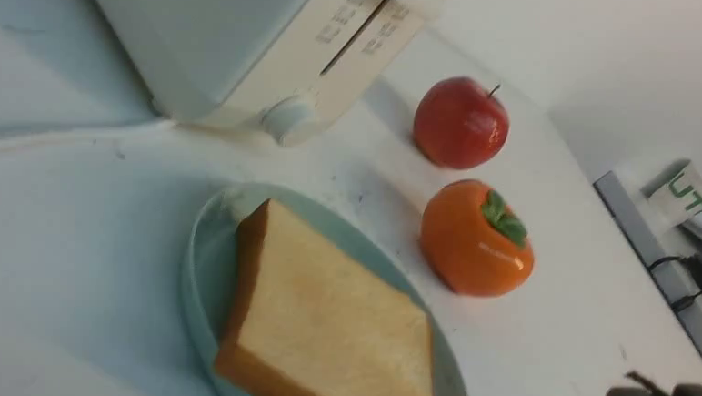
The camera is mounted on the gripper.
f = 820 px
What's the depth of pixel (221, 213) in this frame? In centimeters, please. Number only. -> 39.3
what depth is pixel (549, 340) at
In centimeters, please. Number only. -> 63.0
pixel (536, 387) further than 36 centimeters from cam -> Yep
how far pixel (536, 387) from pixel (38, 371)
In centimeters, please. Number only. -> 37.8
